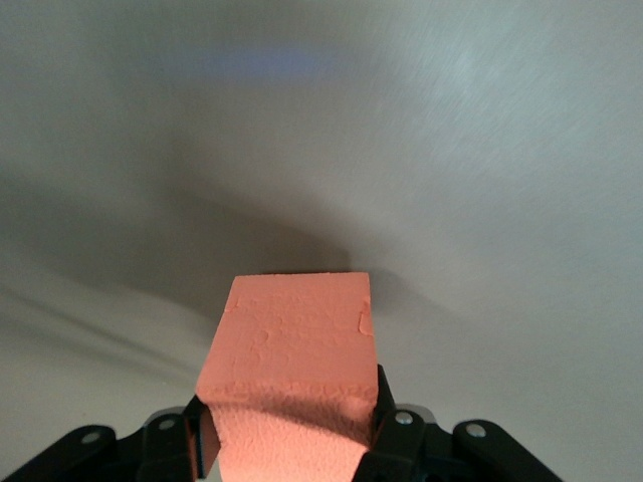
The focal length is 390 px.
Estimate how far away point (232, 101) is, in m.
0.152
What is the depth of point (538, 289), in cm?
18.5
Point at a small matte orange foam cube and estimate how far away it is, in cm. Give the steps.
Position in the image: (286, 384)
Endpoints: (199, 377), (377, 377)
Size in pixels = 377 - 199 = 178 px
Physical size ≈ 5.8 cm
Depth = focal length · physical size / size in pixels = 390 · 5.8 / 178 = 12.7 cm
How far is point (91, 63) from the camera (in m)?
0.148
